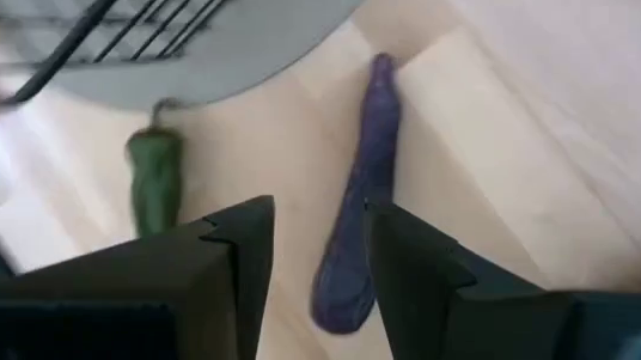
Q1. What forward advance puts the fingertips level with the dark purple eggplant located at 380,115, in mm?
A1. 110 millimeters from the fingertips.

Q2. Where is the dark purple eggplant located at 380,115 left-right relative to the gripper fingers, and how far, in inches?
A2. 1.7 inches to the right or so.

